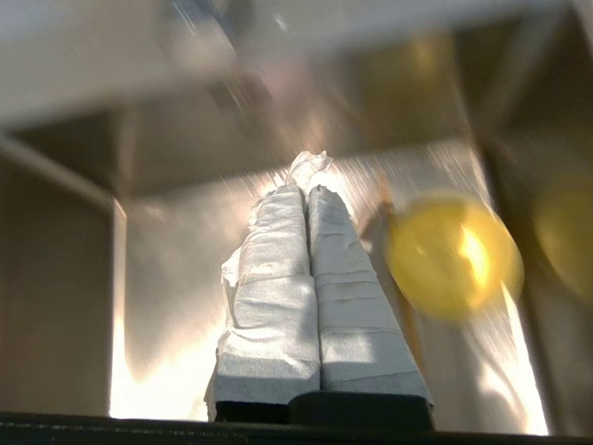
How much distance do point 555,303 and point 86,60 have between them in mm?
479

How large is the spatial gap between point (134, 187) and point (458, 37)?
38.2cm

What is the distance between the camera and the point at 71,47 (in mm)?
351

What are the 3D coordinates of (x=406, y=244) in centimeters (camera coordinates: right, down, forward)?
(11.7, 2.4, 44.0)

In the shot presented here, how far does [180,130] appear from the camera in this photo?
1.276ft

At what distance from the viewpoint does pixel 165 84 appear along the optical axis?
0.327 metres

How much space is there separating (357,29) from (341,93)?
0.068m

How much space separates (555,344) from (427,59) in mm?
283

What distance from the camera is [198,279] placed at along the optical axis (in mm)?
490

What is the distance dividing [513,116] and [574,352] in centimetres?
21.7

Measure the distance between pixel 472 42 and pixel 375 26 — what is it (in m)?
0.081

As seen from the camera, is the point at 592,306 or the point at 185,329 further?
the point at 185,329

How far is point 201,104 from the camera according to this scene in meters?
0.358

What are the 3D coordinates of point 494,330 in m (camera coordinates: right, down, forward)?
(0.202, 0.112, 0.424)

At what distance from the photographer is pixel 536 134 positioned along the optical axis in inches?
14.36

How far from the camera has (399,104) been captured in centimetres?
39.8

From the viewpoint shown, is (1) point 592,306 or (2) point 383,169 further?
(2) point 383,169

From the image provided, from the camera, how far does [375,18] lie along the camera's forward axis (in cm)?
30.9

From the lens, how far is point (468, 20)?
0.302 meters

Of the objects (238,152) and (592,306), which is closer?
(592,306)

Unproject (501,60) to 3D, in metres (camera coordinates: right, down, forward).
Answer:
(0.170, -0.136, 0.346)
